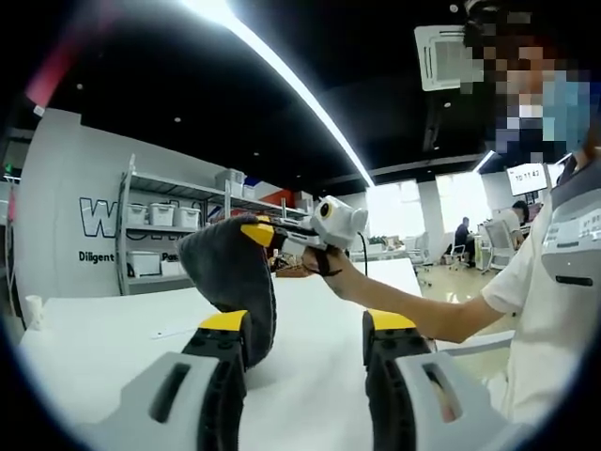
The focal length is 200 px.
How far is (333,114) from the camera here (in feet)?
10.020

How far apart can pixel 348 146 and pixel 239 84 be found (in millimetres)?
2133

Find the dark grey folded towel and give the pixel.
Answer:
[230, 272]

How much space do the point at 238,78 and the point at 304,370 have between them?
2766mm

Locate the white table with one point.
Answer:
[113, 329]

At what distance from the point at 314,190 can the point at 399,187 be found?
289.0cm

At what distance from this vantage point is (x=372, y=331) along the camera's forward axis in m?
0.088

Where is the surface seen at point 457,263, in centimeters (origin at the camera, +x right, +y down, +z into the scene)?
(443.9, 109.8, 437.2)

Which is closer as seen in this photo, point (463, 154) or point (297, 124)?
point (297, 124)

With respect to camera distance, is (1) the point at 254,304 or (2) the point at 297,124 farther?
(2) the point at 297,124

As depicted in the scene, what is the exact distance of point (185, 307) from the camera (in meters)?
0.624

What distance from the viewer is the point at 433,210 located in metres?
5.473

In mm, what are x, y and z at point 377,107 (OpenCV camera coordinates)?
(1285, -2044, 2828)

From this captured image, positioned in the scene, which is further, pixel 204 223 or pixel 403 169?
pixel 403 169

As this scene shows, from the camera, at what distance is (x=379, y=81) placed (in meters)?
2.156

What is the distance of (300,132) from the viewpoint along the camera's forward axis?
338.8 cm

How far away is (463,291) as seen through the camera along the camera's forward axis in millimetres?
2489

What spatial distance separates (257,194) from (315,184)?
215.0cm

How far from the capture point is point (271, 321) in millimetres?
271
